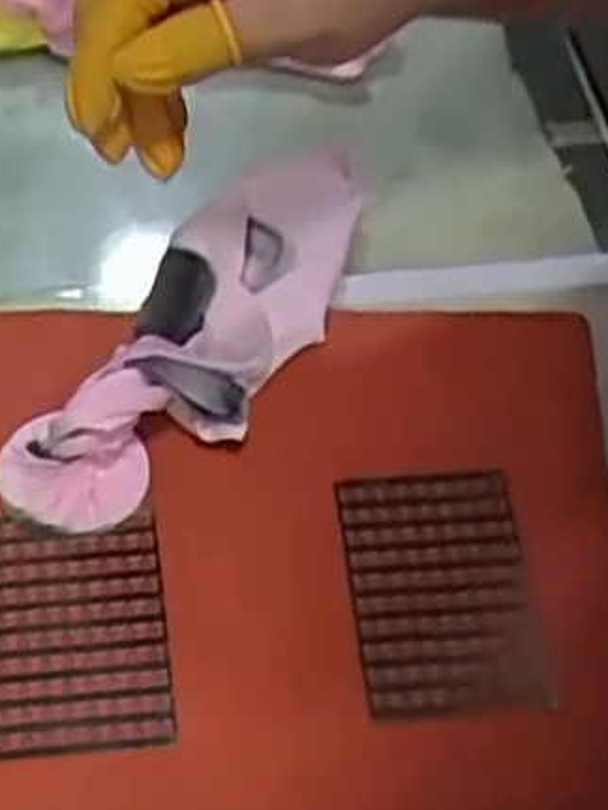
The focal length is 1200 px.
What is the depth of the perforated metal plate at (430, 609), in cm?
37.8
